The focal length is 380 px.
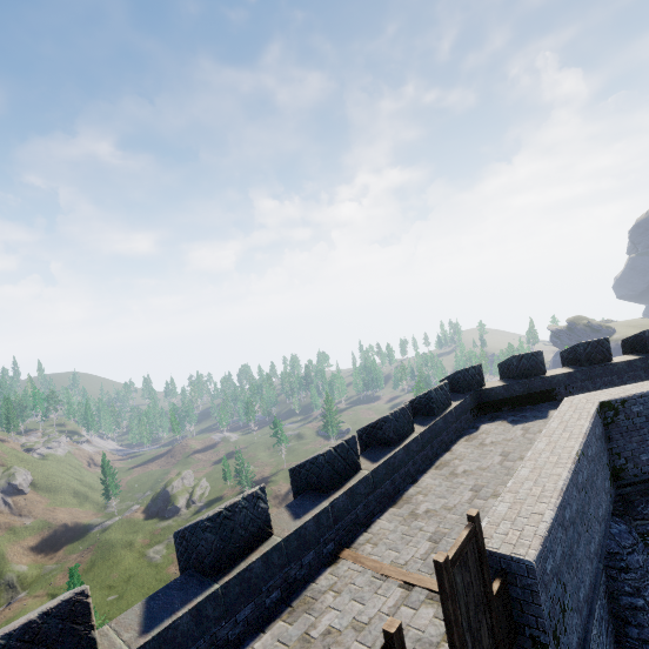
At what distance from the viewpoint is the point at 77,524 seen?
248 feet

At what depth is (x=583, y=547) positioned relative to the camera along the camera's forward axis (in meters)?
7.49

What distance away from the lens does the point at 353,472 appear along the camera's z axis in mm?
9222

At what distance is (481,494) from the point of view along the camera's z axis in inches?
363

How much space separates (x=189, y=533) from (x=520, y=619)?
17.6 feet

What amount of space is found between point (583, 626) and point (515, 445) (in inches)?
214

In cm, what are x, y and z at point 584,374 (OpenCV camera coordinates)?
(1081, 212, 1541)

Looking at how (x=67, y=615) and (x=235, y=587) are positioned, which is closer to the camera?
(x=67, y=615)

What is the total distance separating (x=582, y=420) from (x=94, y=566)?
253 feet

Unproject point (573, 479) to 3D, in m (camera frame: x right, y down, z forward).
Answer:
(5.06, 3.17, 7.58)

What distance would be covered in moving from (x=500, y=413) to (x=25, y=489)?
98.3 meters

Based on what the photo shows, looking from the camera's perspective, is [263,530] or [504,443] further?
[504,443]

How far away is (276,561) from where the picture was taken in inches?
270

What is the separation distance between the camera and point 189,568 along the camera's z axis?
22.0ft

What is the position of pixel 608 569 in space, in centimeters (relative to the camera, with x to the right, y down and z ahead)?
(836, 724, 1096)

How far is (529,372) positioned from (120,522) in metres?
83.3

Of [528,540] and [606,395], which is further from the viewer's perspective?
[606,395]

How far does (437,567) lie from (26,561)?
89.2 meters

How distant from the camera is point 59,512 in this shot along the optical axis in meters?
78.1

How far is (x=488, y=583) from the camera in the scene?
499cm

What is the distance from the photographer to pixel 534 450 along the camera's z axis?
28.7ft

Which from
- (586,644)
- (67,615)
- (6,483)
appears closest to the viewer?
(67,615)

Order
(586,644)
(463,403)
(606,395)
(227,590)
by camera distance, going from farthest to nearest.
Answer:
1. (463,403)
2. (606,395)
3. (586,644)
4. (227,590)
